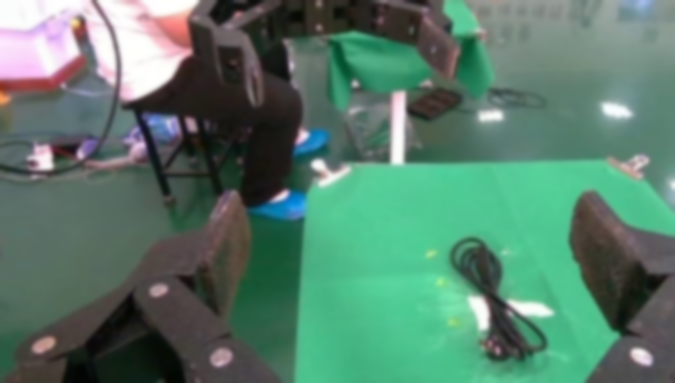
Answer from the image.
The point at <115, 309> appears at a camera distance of 9.9 cm.
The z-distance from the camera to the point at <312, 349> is 59.4 cm.
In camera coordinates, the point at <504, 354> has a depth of 56.7 cm.
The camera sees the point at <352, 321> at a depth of 62.2 cm.
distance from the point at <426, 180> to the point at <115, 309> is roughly 78.6 cm
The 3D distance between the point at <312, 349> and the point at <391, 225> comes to 24.3 cm.
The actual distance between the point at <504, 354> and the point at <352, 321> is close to 18.4 cm.
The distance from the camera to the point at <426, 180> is 85.9 cm.
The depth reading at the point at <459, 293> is 64.7 cm.
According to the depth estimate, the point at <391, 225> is 76.4 cm from the camera.
